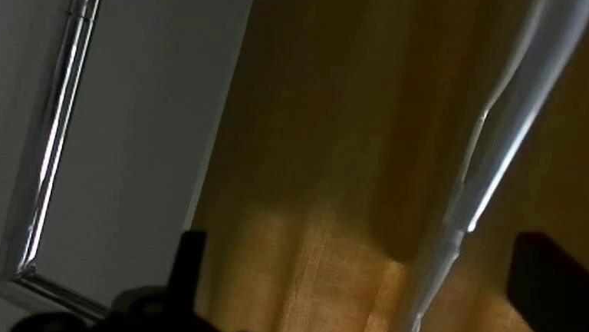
Say how far point (x=58, y=163) is from point (x=145, y=57). Answer in inches. Format: JSON -> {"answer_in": 45.2}
Point (x=422, y=12) — depth in inches? Format: JSON -> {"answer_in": 42.5}
What distance separates point (x=240, y=236) from the camera in inches? Format: JSON -> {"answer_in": 46.5}
Estimate the depth separation of point (x=97, y=161) relative to point (x=86, y=44). Answer in inches. Format: JSON -> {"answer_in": 44.9}
Can you tell how far point (x=145, y=57) is from the camera in inches? Format: JSON -> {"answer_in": 57.2}
Does point (x=155, y=117) or point (x=58, y=163) sit farther from the camera? Format: JSON -> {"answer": "point (x=155, y=117)"}
